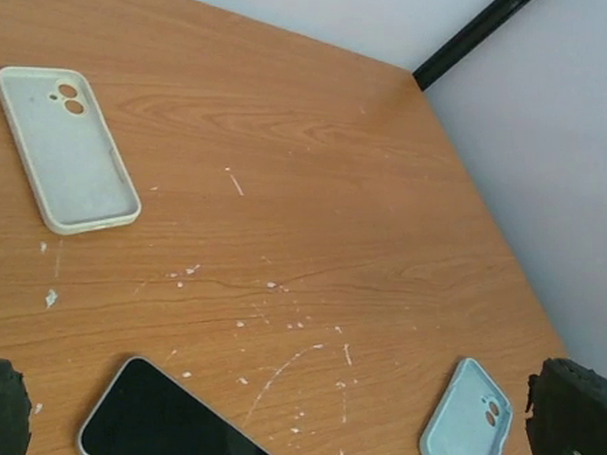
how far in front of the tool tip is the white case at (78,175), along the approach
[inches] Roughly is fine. 12
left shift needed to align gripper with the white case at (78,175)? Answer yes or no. Yes
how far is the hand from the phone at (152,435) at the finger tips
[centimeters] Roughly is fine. 28
